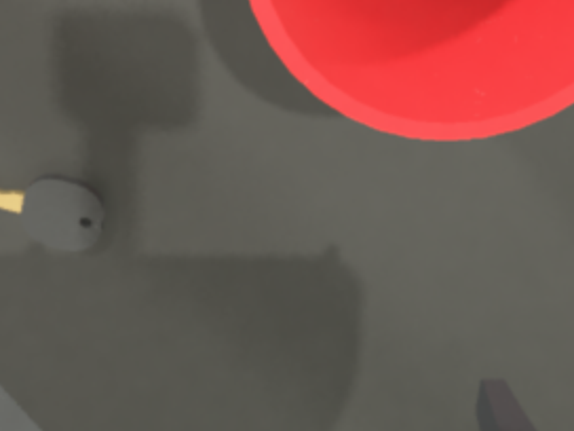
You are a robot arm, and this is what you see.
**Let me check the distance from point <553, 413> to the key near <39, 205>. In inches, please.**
7.8 inches

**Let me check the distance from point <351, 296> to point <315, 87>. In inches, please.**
5.9 inches

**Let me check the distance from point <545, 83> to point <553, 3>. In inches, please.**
0.9 inches

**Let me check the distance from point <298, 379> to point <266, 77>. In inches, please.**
4.6 inches

